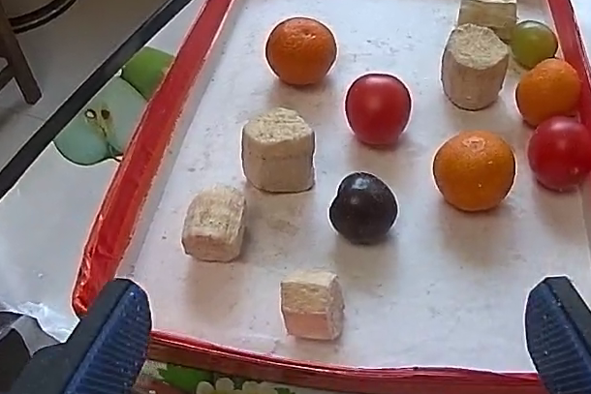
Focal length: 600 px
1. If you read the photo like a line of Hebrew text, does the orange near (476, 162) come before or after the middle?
Before
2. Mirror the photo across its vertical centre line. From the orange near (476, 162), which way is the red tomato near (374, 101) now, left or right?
Right
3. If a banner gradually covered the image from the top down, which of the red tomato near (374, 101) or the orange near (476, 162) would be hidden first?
The red tomato
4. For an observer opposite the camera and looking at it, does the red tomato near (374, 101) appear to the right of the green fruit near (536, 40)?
Yes
